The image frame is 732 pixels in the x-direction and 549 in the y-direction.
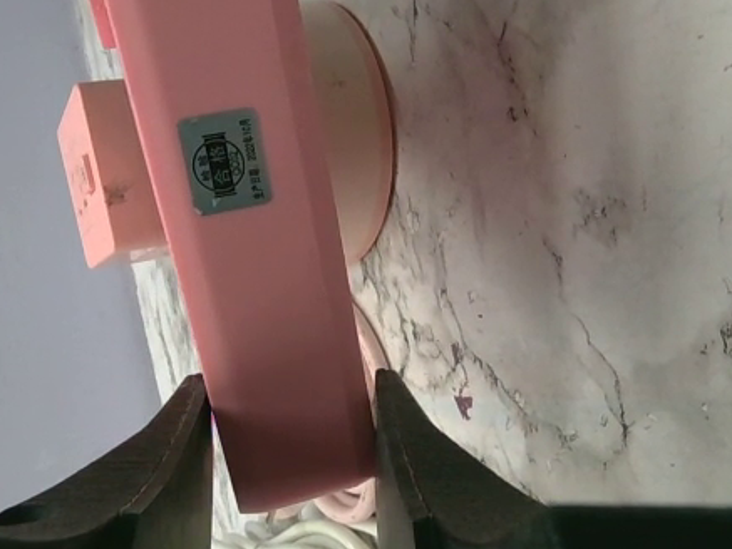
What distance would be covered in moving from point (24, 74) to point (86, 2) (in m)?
0.100

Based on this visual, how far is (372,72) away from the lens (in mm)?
216

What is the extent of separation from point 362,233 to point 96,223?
9.6 cm

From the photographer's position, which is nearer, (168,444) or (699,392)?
(168,444)

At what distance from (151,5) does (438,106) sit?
109 millimetres

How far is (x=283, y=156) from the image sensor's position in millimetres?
114

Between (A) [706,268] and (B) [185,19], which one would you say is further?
(A) [706,268]

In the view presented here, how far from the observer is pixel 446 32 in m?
0.190

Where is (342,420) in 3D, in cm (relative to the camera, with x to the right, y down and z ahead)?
(-0.5, 2.9, 12.7)

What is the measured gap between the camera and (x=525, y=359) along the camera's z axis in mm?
186

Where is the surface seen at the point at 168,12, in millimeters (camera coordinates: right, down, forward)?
(-32, -42, 106)

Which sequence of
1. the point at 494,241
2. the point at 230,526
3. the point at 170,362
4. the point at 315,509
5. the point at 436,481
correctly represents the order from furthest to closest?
1. the point at 170,362
2. the point at 230,526
3. the point at 315,509
4. the point at 494,241
5. the point at 436,481

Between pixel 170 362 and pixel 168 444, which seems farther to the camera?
pixel 170 362

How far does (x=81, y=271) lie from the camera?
2.078 feet

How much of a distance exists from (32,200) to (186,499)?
610 mm

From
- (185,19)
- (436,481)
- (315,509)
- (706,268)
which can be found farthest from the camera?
(315,509)

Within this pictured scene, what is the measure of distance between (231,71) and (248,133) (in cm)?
1.0

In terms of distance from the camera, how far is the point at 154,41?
4.17 inches

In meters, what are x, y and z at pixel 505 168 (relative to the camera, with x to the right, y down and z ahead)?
(0.037, -0.028, 0.180)

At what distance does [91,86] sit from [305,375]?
0.148 m

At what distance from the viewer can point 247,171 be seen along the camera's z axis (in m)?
0.113

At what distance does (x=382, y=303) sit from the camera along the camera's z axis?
0.245 meters

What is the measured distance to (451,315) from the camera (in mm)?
211
